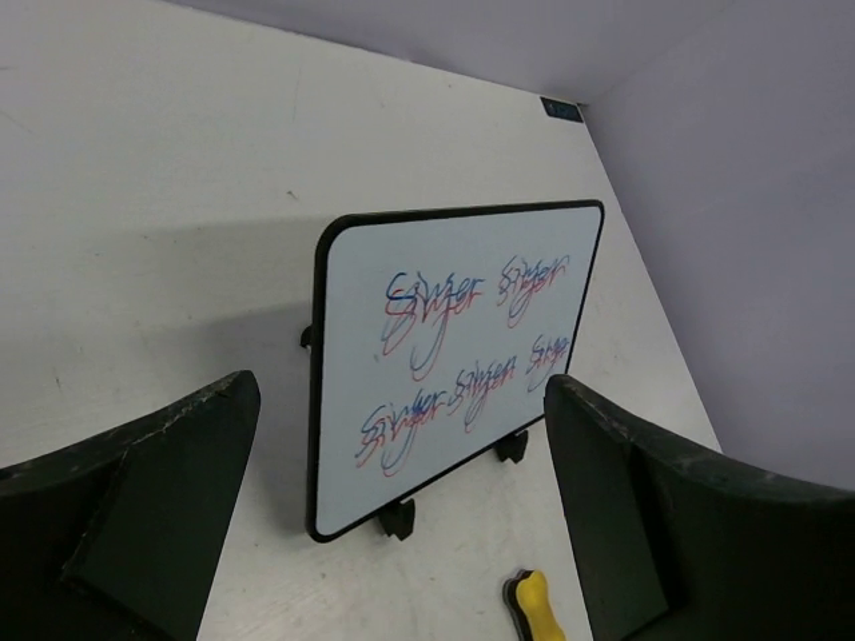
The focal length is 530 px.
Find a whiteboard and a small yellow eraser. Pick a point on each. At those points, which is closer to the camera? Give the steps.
Whiteboard: at (446, 313), depth ≈ 34.7 cm
Small yellow eraser: at (527, 590), depth ≈ 43.7 cm
Comparison: 34.7 < 43.7
Answer: whiteboard
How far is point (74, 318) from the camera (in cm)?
30.9
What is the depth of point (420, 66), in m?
0.612
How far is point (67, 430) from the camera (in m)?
0.289
